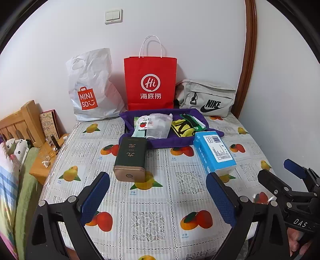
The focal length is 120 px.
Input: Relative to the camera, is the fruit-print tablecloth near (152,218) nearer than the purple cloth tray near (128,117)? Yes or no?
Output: Yes
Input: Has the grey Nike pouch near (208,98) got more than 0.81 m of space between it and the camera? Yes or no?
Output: No
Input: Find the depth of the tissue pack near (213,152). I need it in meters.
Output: Roughly 0.342 m.
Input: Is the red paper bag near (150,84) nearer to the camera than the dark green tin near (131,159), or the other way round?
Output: Going with the dark green tin.
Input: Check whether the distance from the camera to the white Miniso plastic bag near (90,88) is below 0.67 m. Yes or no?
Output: Yes
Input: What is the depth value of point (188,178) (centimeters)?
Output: 34.1 cm.
